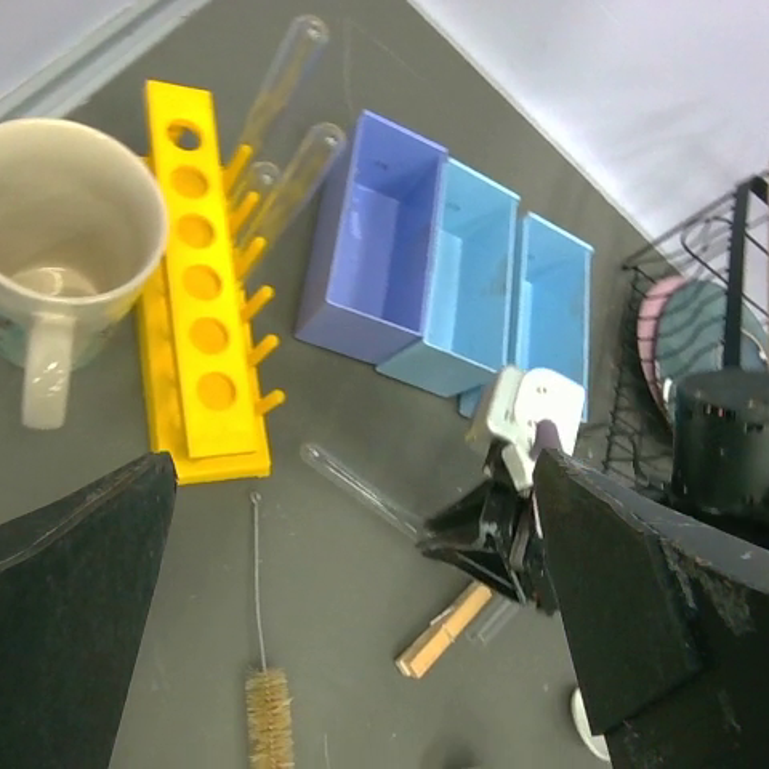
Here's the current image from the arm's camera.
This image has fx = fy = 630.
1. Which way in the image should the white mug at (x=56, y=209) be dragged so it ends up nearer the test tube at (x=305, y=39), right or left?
right
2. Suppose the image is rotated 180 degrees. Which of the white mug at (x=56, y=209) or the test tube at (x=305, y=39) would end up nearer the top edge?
the white mug
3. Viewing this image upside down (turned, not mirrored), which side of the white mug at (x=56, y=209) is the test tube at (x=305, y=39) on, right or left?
left
